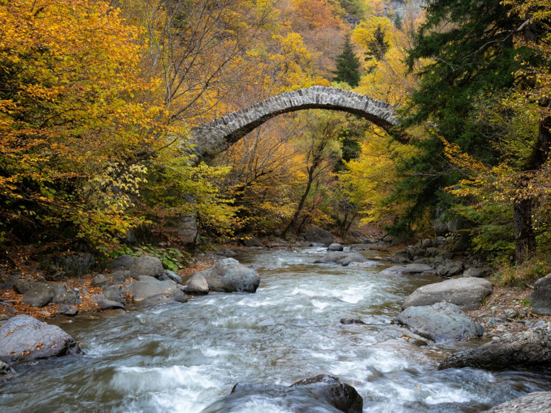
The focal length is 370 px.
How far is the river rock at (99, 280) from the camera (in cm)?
744.9
